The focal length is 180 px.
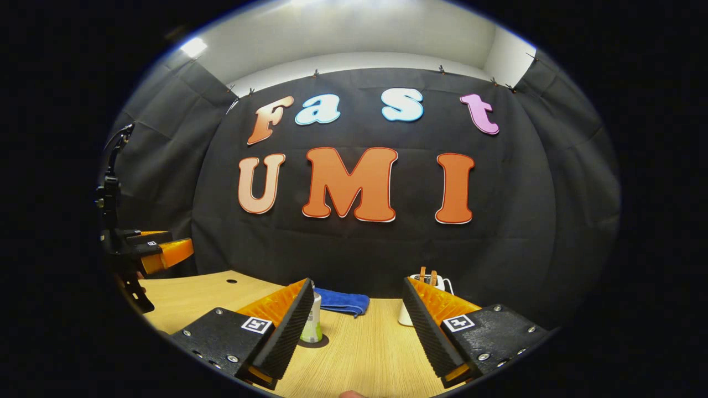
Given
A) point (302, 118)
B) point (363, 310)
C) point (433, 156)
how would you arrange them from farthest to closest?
point (302, 118) → point (433, 156) → point (363, 310)

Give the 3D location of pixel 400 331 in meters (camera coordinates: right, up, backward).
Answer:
(0.124, -0.405, -0.357)

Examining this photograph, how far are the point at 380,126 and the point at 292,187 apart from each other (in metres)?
0.441

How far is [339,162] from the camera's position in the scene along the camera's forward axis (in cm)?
62.6

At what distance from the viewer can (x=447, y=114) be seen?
0.611 meters

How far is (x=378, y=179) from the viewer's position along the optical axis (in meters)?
0.596

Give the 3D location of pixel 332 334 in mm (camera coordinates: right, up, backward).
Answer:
(-63, -402, -350)

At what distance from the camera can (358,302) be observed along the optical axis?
1.670ft

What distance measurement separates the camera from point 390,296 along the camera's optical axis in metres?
0.572

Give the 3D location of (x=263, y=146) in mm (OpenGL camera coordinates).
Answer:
(-431, 302, -700)

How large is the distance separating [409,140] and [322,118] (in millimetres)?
393

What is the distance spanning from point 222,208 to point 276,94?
0.783m

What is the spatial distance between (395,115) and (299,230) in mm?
656

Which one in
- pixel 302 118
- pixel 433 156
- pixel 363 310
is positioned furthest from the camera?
pixel 302 118

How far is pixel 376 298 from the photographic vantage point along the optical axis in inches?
22.77

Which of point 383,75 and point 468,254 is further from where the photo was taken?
point 383,75

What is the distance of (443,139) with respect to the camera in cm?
59.1

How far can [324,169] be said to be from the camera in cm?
63.0

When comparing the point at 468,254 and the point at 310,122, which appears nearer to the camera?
the point at 468,254

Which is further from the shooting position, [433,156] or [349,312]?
[433,156]

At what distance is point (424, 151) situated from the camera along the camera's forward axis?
58.9 centimetres

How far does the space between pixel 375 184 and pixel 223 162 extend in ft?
2.605

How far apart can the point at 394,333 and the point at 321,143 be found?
0.782m
